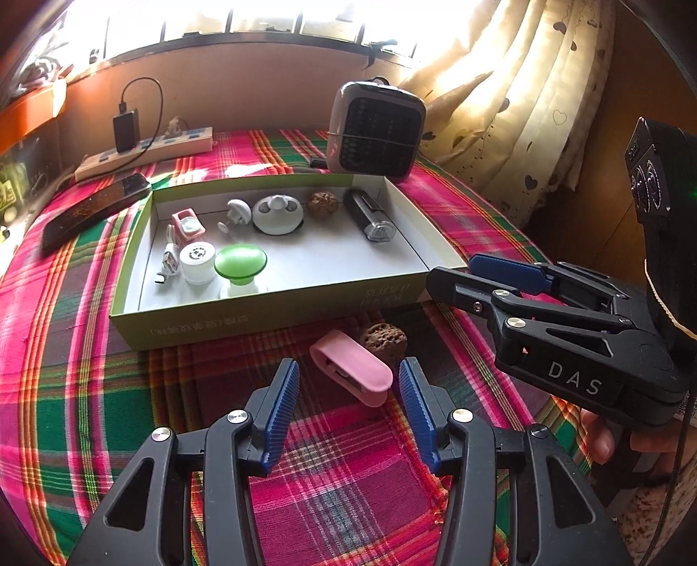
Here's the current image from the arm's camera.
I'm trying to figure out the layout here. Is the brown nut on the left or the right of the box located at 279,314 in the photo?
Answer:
Right.
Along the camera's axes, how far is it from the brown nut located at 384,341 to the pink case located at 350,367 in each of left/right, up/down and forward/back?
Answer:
2 centimeters to the left; 1 centimeter down; 1 centimeter back.
